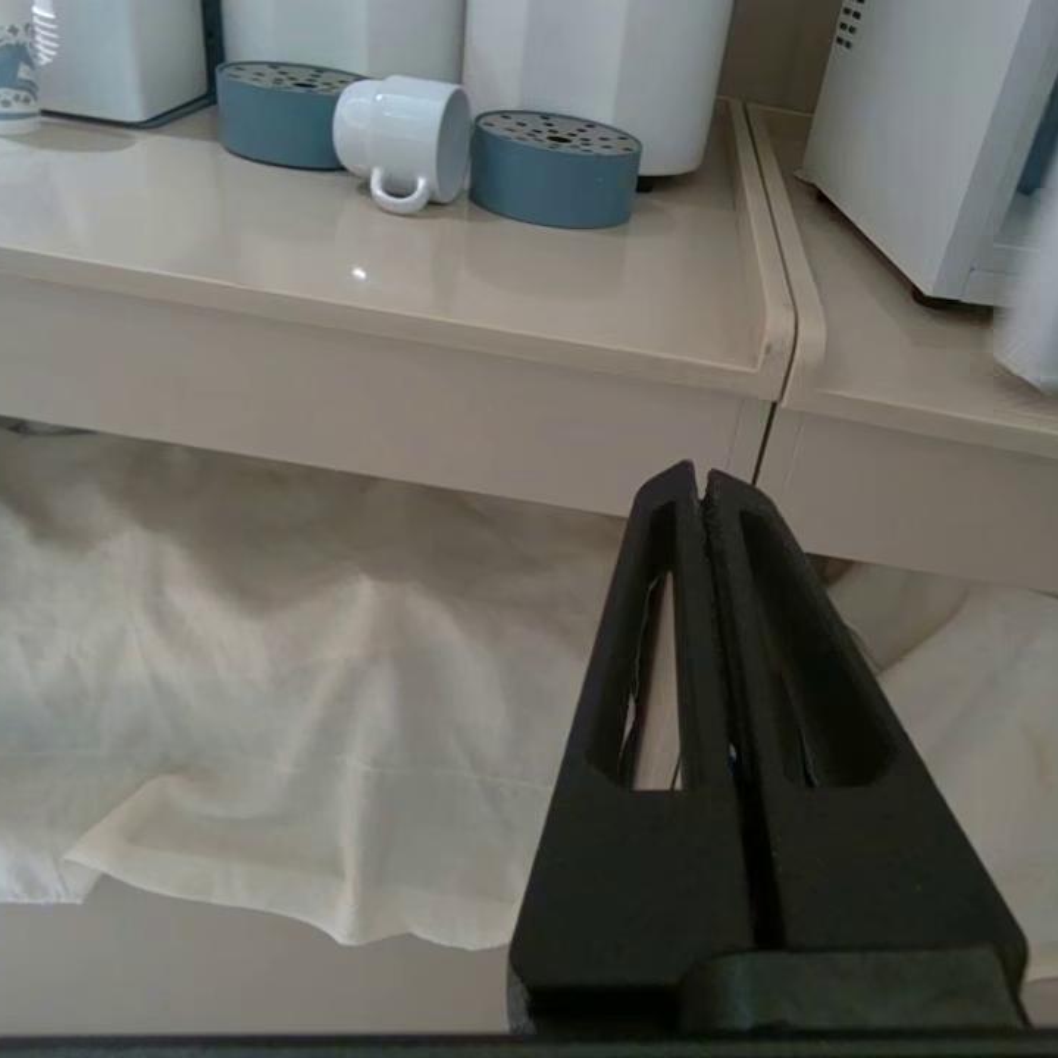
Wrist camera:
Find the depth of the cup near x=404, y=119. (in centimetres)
60.4 cm

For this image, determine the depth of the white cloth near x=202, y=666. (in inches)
29.8 in

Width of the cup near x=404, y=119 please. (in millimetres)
86 mm

